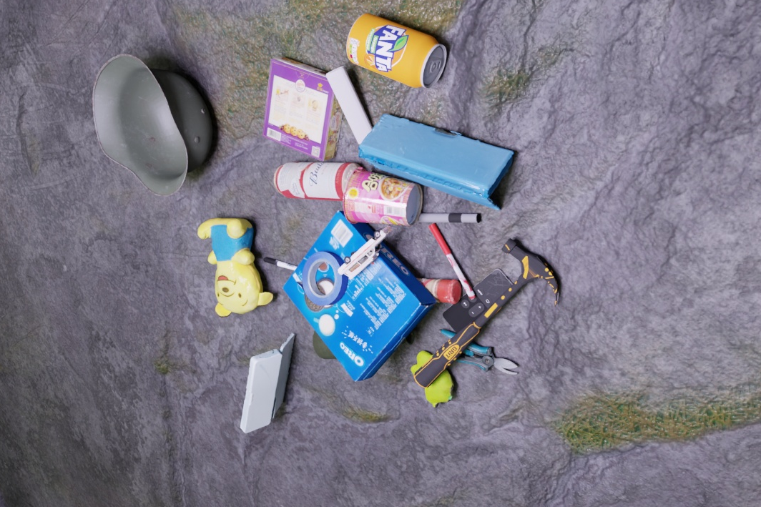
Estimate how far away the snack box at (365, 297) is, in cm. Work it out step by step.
Opposite edges: (311, 246), (399, 344)
Actual size: about 23.3 cm
Size in the image = sqrt((399 - 311)^2 + (344 - 246)^2) = 132 px
Focal length: about 660 px
Depth = focal length * actual size / size in the image = 660 * 23.3 / 132 = 116.5 cm
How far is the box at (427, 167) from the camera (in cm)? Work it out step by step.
Opposite edges: (366, 135), (502, 178)
Actual size: about 22.6 cm
Size in the image = sqrt((502 - 366)^2 + (178 - 135)^2) = 143 px
Depth = focal length * actual size / size in the image = 660 * 22.6 / 143 = 104.3 cm
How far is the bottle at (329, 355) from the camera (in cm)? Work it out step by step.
Opposite edges: (312, 341), (412, 343)
Actual size: about 18.7 cm
Size in the image = sqrt((412 - 312)^2 + (343 - 341)^2) = 100 px
Depth = focal length * actual size / size in the image = 660 * 18.7 / 100 = 123.4 cm
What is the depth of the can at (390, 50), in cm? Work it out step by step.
Opposite edges: (349, 32), (444, 70)
Actual size: about 15.7 cm
Size in the image = sqrt((444 - 349)^2 + (70 - 32)^2) = 102 px
Depth = focal length * actual size / size in the image = 660 * 15.7 / 102 = 101.6 cm
